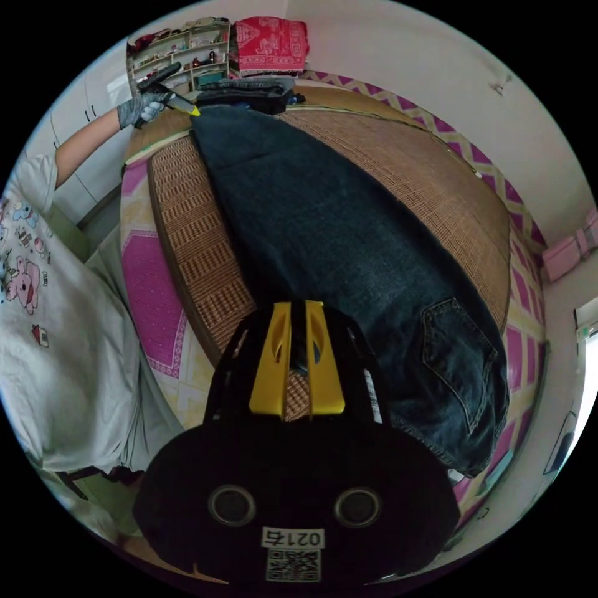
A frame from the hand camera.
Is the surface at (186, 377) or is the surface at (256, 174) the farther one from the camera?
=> The surface at (256, 174).
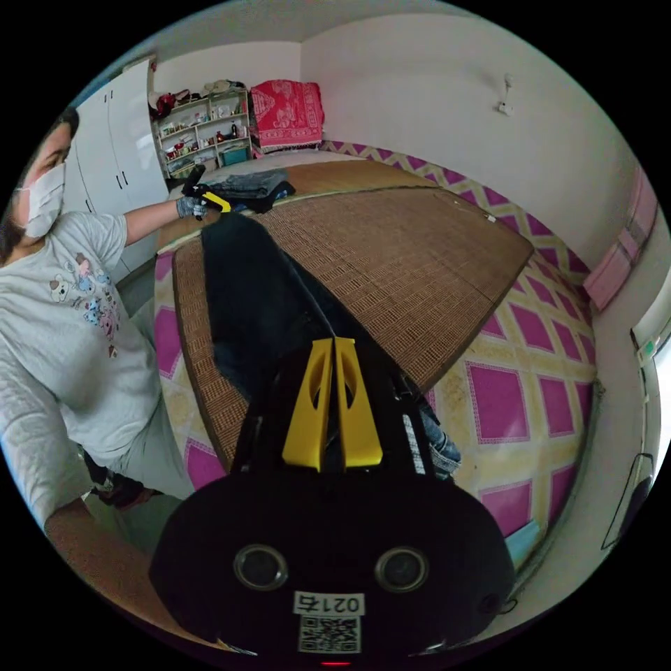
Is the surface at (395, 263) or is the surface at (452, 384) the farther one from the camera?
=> The surface at (395, 263).
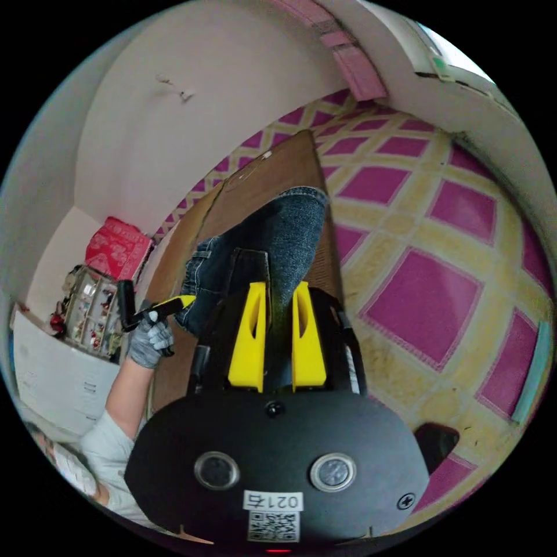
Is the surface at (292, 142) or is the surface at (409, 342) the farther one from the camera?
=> The surface at (292, 142).
